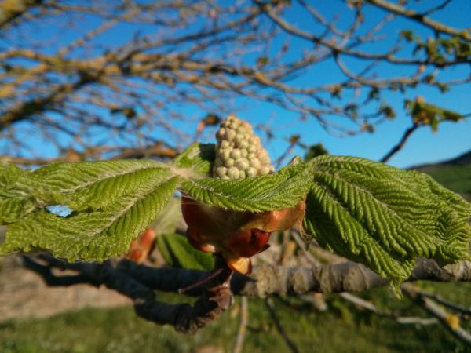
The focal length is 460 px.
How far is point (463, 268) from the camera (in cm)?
20.9
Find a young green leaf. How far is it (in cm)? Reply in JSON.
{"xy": [385, 215], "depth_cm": 15.7}
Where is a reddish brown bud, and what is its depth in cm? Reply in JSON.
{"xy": [236, 230], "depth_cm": 17.5}
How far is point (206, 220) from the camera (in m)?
0.180
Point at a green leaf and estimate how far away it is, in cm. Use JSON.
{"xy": [253, 190], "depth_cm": 14.4}
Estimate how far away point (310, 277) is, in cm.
24.8
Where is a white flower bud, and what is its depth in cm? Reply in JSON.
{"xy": [239, 151], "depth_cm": 17.6}
